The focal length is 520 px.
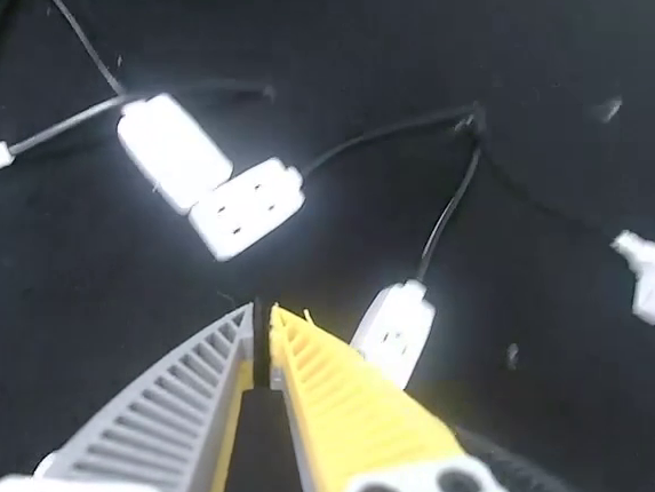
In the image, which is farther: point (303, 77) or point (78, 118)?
point (303, 77)

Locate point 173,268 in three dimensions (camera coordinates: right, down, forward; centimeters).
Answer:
(-7.3, 1.1, 24.5)

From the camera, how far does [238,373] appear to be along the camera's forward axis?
10.7cm

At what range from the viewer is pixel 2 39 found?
236mm

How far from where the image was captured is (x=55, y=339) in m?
0.22

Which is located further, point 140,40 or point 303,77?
point 303,77

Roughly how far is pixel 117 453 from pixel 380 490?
41 mm

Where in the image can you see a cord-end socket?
(394, 331)

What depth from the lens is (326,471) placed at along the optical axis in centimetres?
7.7

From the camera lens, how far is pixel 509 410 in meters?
0.30

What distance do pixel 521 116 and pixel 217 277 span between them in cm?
22.3

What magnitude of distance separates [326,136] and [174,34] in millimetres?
94

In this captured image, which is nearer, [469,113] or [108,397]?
[108,397]

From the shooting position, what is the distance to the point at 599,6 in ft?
1.27

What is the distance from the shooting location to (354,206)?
0.937 feet

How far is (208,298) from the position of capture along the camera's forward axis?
24.8 cm

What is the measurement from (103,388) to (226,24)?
0.635 ft

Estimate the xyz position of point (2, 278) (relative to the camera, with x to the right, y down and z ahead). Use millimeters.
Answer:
(-138, 14, 219)
